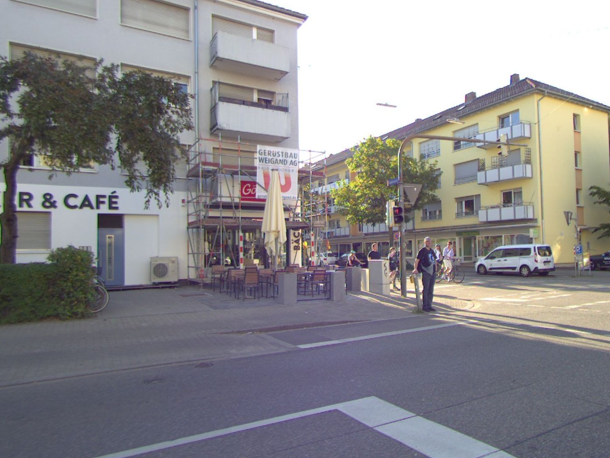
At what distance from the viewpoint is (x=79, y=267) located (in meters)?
9.83

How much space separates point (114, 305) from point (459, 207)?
3006 cm

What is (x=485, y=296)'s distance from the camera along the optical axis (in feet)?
43.7

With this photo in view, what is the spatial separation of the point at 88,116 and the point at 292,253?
12.7m

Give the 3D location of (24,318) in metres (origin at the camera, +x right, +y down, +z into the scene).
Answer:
(-5.85, 1.81, 9.37)

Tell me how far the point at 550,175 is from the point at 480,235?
6686mm

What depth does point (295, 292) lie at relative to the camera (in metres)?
14.0

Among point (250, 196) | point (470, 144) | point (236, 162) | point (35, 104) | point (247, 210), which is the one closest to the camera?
point (35, 104)

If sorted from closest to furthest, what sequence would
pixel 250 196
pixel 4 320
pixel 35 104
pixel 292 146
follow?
pixel 35 104, pixel 4 320, pixel 250 196, pixel 292 146

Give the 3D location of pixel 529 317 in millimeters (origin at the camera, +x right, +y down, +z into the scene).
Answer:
(4624, 1745, 8524)

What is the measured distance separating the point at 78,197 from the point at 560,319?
1581 centimetres

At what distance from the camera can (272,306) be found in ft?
35.6

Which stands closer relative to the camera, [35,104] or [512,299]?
[35,104]

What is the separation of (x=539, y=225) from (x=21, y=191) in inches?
1157

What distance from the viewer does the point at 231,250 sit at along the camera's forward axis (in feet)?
62.5

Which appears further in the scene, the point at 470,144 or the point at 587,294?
the point at 470,144

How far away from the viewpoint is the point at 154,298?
12576 mm

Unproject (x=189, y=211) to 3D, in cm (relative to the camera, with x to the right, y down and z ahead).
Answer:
(-468, -66, 1775)

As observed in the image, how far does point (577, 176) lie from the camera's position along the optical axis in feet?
103

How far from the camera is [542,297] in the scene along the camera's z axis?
11.9m

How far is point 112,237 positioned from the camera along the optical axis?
1697 cm

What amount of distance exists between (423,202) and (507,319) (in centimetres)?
3177

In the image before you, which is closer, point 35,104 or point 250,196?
point 35,104
